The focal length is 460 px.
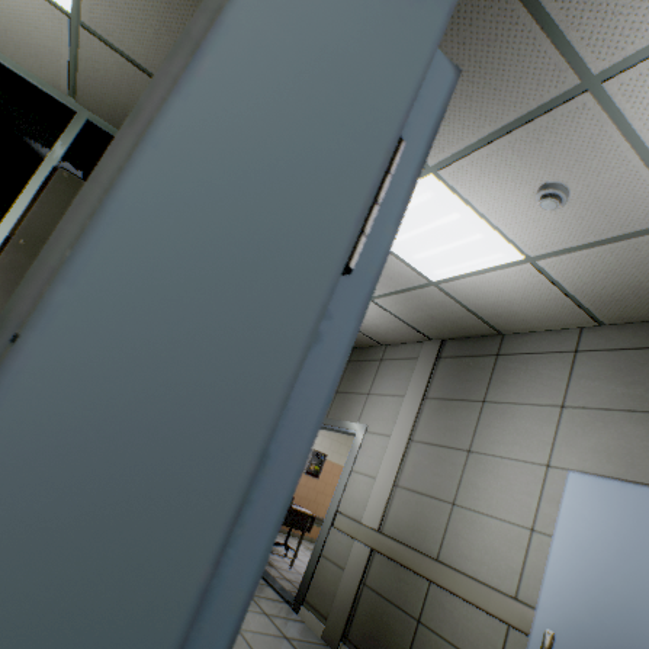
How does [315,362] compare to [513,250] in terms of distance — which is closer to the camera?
[315,362]

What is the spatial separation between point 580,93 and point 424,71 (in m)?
1.90

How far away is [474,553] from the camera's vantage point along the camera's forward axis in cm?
353

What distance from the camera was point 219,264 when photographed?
0.40m

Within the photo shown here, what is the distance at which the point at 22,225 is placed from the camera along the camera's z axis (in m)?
2.26

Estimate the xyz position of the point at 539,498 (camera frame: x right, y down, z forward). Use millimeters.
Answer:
(1615, 1310, 3304)

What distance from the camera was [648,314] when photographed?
3.17m

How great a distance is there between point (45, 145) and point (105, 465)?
4.02 m

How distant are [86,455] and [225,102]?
0.31 metres

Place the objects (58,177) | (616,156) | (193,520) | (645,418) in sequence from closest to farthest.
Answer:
(193,520) → (616,156) → (58,177) → (645,418)

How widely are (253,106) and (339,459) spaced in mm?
11251

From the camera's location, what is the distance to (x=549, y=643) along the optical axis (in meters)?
2.57

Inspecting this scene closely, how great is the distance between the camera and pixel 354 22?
493 millimetres

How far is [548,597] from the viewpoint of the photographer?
271 centimetres

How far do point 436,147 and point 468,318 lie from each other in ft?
7.11

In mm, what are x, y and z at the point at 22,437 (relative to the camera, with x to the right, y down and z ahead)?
(-201, 77, 325)

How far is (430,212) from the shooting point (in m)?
3.16

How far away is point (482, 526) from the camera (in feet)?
11.8

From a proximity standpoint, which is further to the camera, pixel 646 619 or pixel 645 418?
pixel 645 418

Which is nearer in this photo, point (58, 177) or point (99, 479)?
point (99, 479)

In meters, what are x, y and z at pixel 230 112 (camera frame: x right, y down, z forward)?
(-0.08, -0.18, 0.42)

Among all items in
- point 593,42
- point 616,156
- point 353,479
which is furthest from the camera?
point 353,479

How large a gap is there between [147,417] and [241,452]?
0.27 ft
